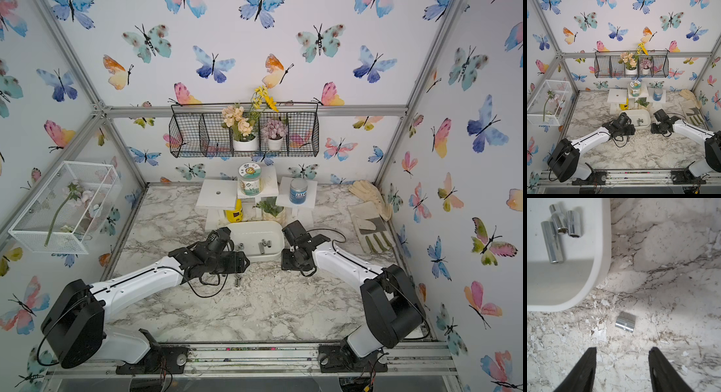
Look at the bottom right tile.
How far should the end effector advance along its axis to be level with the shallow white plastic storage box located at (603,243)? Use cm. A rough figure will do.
2
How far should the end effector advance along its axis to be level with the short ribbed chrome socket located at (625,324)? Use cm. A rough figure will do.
5
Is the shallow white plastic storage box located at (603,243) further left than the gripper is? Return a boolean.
True
